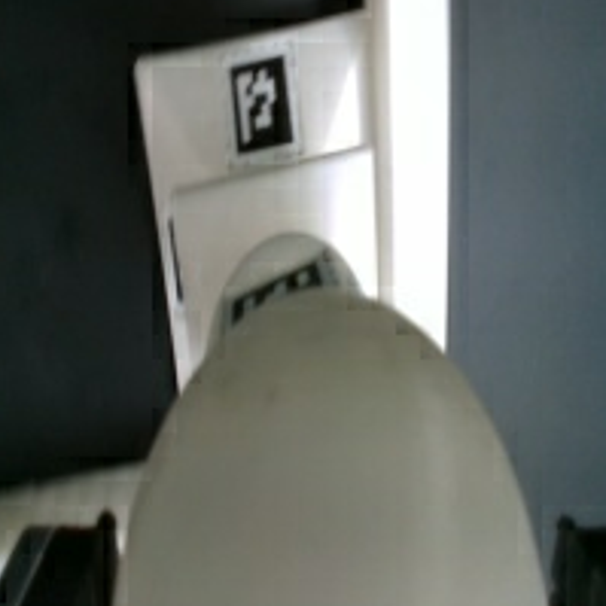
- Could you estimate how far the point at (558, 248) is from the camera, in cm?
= 22.2
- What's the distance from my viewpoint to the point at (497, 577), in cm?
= 6.2
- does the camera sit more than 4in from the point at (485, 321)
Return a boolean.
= true
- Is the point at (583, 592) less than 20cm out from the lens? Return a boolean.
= true
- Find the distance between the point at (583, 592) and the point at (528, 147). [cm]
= 15.7
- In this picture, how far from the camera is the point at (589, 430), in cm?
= 24.7
